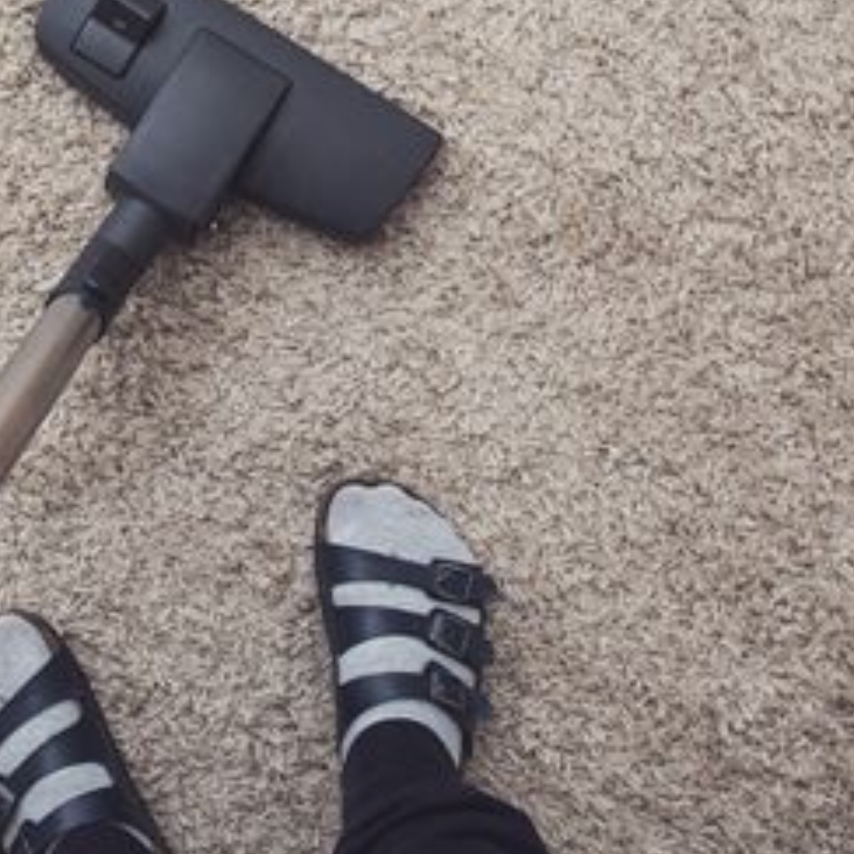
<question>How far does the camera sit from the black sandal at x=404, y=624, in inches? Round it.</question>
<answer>43 in</answer>
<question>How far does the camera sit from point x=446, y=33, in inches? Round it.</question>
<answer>45 in</answer>
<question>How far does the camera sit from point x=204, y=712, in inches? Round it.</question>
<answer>44 in</answer>
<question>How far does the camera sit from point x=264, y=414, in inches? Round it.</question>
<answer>44 in</answer>
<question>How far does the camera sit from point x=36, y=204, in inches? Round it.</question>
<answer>44 in</answer>
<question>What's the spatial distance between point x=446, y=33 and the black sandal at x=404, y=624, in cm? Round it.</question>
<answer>39 cm</answer>
